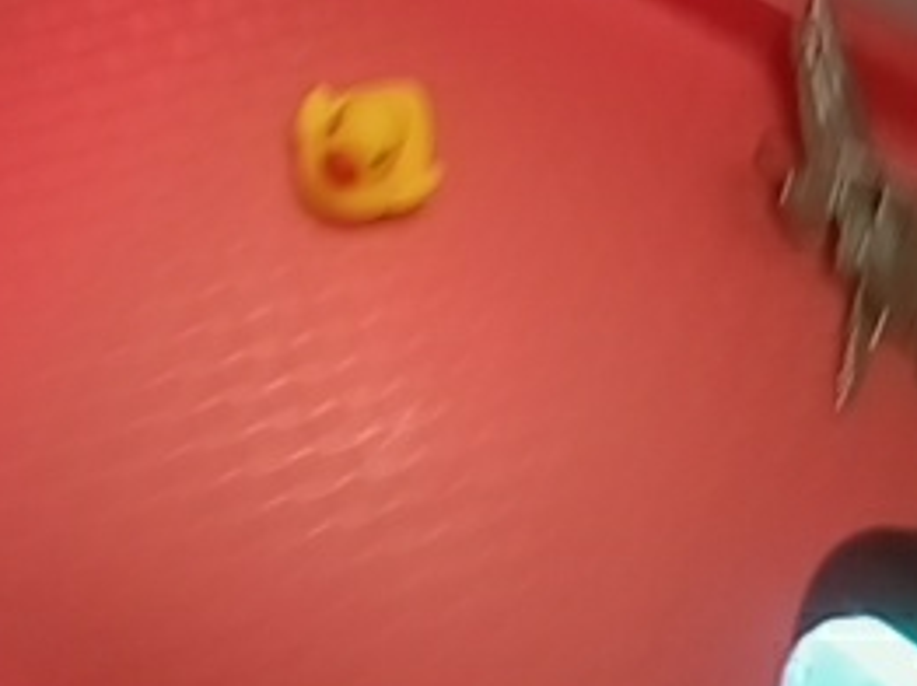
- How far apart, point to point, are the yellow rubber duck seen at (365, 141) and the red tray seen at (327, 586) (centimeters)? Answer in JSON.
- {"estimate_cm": 9.8}
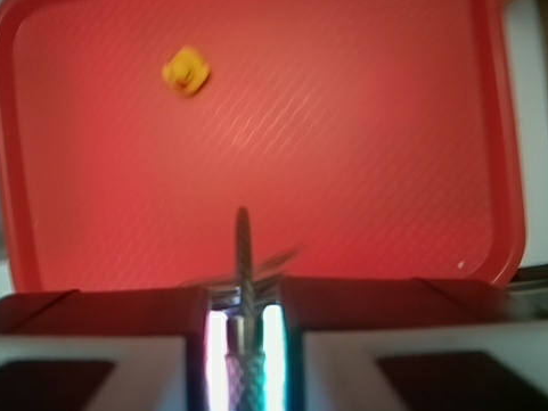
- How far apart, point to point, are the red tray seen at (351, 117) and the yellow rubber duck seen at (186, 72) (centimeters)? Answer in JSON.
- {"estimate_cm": 13.0}
